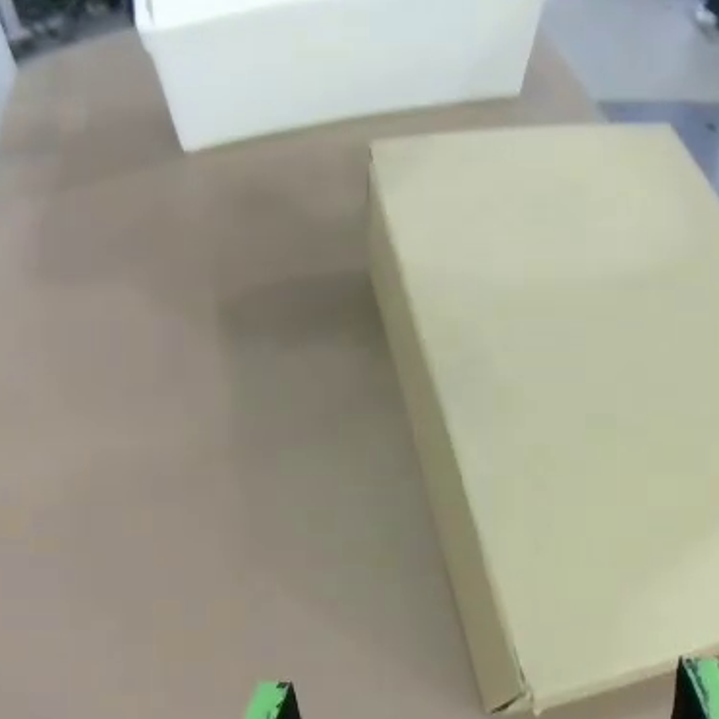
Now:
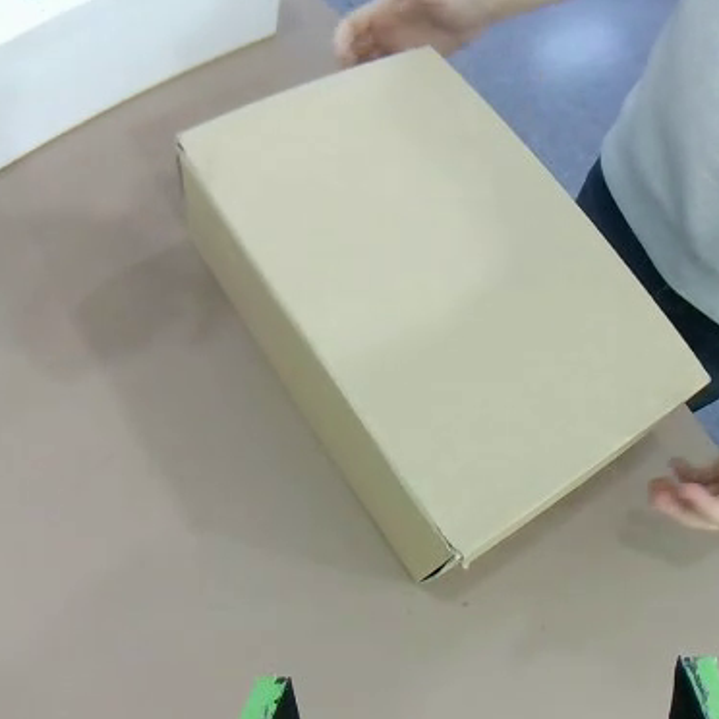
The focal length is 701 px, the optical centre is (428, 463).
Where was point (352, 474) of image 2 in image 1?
[456, 565]
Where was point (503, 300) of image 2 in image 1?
[684, 408]
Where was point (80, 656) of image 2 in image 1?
[91, 651]
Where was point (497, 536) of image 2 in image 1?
[591, 684]
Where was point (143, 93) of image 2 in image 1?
[368, 118]
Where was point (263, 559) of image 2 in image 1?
[325, 627]
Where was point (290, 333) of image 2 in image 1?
[430, 378]
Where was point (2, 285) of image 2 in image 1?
[165, 257]
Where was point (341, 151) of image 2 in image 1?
[544, 202]
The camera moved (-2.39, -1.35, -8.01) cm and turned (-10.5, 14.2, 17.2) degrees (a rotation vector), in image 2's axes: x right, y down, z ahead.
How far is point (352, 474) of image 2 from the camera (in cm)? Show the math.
Same point in image 1: (456, 565)
Lens distortion: small
With the camera's turn undone = (456, 565) rotated by (10.5, -14.2, -17.2) degrees = (293, 451)
Disparity in x = 293 - 352 = -59 px
Pixels from centre = 293 - 428 = -135 px
Depth = (focal length * move right - pixels from centre * move ahead) / disparity = (701 * (-2.39) - (-135) * (-8.01)) / (-59) = (-1675.39 - 1081.35) / (-59) = -2756.74 / (-59) = 46.7 cm
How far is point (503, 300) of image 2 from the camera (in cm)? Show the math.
Same point in image 1: (684, 408)
Lens distortion: too large to triangulate
Depth ~ 42.4 cm
